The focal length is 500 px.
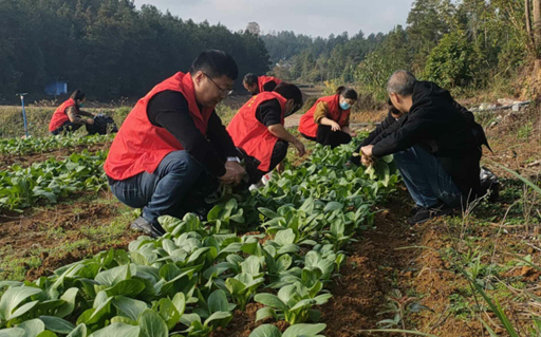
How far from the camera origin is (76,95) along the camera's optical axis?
35.3ft

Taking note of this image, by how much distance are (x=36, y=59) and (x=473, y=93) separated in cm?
4575

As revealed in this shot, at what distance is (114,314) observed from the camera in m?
2.01

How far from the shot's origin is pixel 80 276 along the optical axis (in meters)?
2.26

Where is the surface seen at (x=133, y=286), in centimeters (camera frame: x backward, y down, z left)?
(-207, 49, 57)

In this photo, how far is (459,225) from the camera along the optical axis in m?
3.78

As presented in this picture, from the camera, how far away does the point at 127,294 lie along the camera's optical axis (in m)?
2.10

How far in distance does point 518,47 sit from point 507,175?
29.9 feet

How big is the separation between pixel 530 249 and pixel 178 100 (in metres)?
2.51

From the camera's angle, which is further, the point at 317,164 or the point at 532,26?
the point at 532,26

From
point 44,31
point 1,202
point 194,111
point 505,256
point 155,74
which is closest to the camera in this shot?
point 505,256

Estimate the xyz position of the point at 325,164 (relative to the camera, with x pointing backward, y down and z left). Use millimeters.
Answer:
(-5383, -46, -604)

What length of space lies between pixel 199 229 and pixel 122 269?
111 centimetres

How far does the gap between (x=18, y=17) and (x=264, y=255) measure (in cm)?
5347

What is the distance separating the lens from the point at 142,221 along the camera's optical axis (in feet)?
12.7

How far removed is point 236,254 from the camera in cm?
282

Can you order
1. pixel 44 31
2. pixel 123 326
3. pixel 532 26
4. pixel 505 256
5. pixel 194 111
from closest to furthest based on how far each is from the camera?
pixel 123 326
pixel 505 256
pixel 194 111
pixel 532 26
pixel 44 31

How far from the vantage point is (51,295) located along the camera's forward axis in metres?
2.07

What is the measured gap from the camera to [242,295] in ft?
7.71

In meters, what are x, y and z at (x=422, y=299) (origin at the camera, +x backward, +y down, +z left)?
(-2.60, 0.69, -0.80)

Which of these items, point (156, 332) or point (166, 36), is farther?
point (166, 36)

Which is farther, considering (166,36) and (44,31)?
(166,36)

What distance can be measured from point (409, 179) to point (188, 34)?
240 ft
